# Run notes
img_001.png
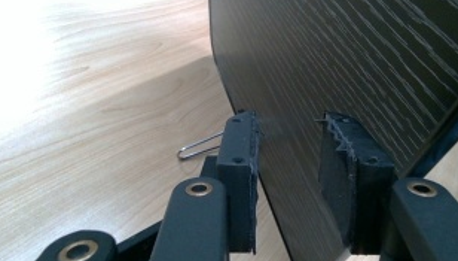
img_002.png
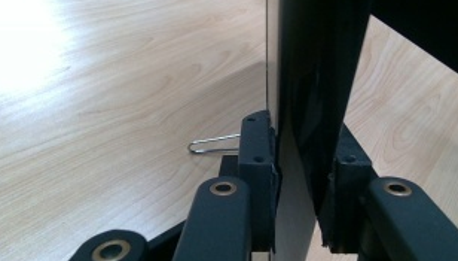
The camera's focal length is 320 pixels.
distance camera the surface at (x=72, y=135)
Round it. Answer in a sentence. The distance from the camera to the surface at (x=72, y=135) comes out to 28 cm.
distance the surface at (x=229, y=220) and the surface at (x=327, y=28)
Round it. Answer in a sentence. The 3D distance between the surface at (x=229, y=220) and the surface at (x=327, y=28) comes to 4 cm.
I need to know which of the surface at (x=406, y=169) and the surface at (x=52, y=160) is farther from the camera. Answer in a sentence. When the surface at (x=406, y=169) and the surface at (x=52, y=160) are compared by camera distance, the farther is the surface at (x=406, y=169).
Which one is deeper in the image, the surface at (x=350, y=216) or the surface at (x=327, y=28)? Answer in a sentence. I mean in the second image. Checking the surface at (x=327, y=28) against the surface at (x=350, y=216), the farther from the camera turns out to be the surface at (x=350, y=216).
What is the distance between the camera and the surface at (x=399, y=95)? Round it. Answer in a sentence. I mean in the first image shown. The camera sees the surface at (x=399, y=95) at a depth of 10 cm.
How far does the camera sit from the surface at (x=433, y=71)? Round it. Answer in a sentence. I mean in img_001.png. The estimated depth of the surface at (x=433, y=71) from the camera is 9 cm.
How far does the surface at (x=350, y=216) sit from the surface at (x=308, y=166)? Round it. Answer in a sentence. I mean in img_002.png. The actual distance between the surface at (x=308, y=166) and the surface at (x=350, y=216) is close to 2 cm.
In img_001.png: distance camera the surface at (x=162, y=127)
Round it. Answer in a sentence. Seen from the camera, the surface at (x=162, y=127) lies at a depth of 32 cm.
